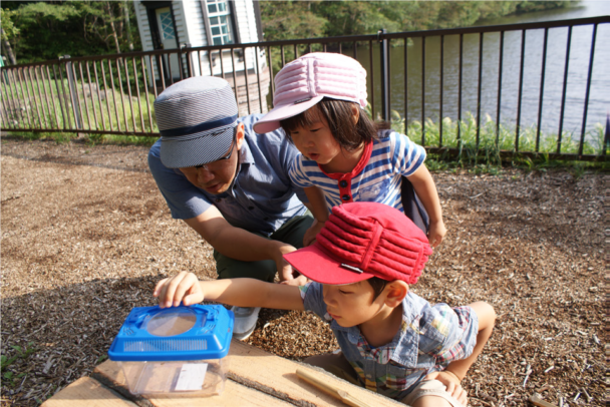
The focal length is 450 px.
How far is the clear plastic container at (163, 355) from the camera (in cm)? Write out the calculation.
Endpoints: (108, 350), (228, 350)
Actual size ≈ 32.0 cm
Size in pixels = 228 - 108 = 120 px
Distance from the camera = focal length × actual size / size in pixels = 450 × 32.0 / 120 = 120.0 cm
